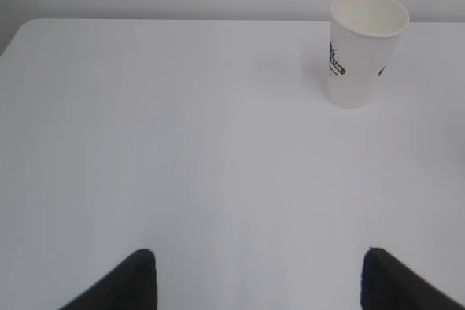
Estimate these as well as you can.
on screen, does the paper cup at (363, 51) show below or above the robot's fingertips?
In the picture, the paper cup at (363, 51) is above the robot's fingertips.
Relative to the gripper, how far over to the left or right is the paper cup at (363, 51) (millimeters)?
From here, 118 mm to the right.
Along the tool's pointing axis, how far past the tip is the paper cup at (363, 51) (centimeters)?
34.7 cm in the pointing direction.
